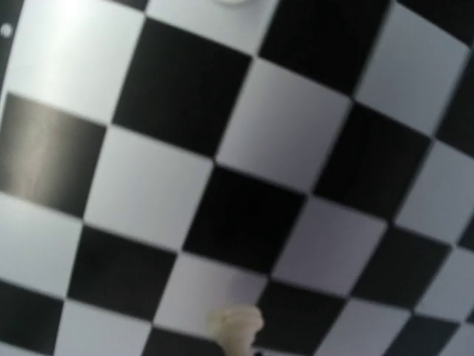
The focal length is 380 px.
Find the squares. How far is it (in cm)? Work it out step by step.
Location: (281, 141)
Endpoints: (262, 177), (304, 78)
Apparent size = sqrt((304 - 262)^2 + (177 - 78)^2) = 108 px
Real size: about 3.2 cm
Distance from the camera = focal length * real size / apparent size = 380 * 3.2 / 108 = 11.3 cm
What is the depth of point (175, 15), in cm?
9.6
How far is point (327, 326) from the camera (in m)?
0.138
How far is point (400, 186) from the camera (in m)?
0.121
